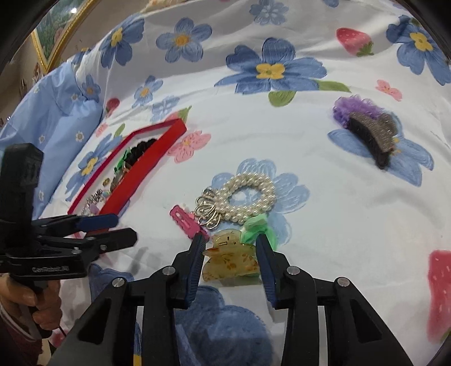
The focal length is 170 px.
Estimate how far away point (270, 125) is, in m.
0.235
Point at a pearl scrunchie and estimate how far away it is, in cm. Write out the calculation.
Position in the image: (213, 207)
Endpoints: (198, 218), (273, 184)
Apparent size = sqrt((273 - 198)**2 + (218 - 184)**2) = 82 px
Actual size ~ 8.3 cm
Depth = focal length * actual size / apparent size = 170 * 8.3 / 82 = 17.2 cm
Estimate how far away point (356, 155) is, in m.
0.156
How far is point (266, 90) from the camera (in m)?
0.311
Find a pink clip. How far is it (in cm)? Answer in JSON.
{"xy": [180, 216], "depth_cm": 17.8}
